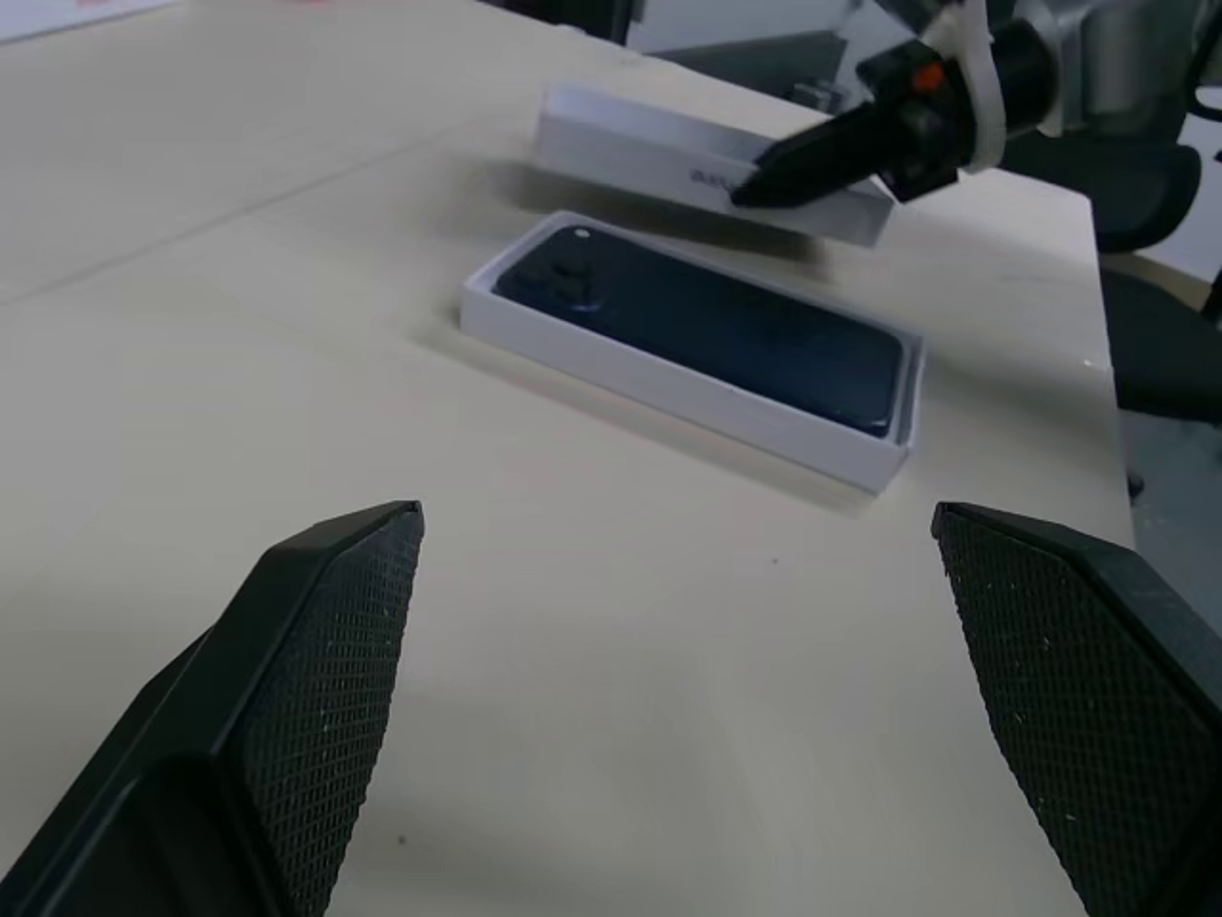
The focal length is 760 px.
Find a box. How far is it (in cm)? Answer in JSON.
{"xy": [846, 453], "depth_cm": 26.3}
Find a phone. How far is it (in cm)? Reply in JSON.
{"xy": [791, 352], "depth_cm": 29.1}
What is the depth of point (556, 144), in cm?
37.3
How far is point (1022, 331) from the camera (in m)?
0.39
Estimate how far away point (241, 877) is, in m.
0.06
